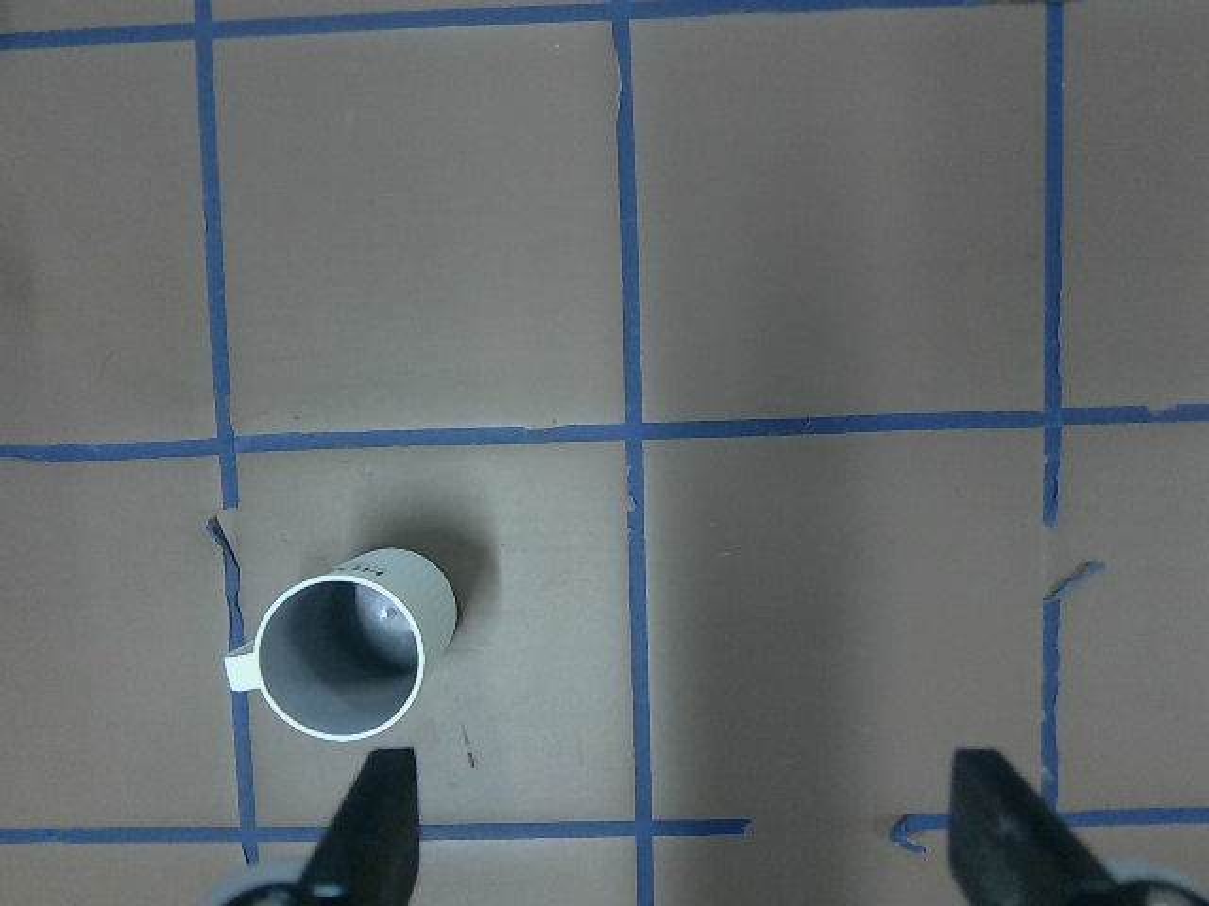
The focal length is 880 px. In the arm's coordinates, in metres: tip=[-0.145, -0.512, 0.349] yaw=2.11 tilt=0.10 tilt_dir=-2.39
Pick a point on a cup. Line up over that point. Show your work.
Cup: pixel (342, 650)
Spot straight below the gripper: (649, 543)
Error right in the picture ~ -0.177 m
Error up in the picture ~ -0.057 m
Picture right, in the arm's axes = (cos(yaw), sin(yaw)) = (cos(2.11), sin(2.11)) = (-0.513, 0.858)
Picture up, in the arm's axes = (-sin(yaw), cos(yaw)) = (-0.858, -0.513)
Move = error right * picture right + error up * picture up = -0.177 * (-0.513, 0.858) + (-0.057) * (-0.858, -0.513) = (0.140, -0.123) m
Goal = tip + move = (-0.145, -0.512) + (0.140, -0.123) = (-0.005, -0.635) m
Length of the move = sqrt(0.140**2 + (-0.123)**2) = 0.186 m
Lined up before the move (within 0.02 m)? 0.186 >= 0.02, so no
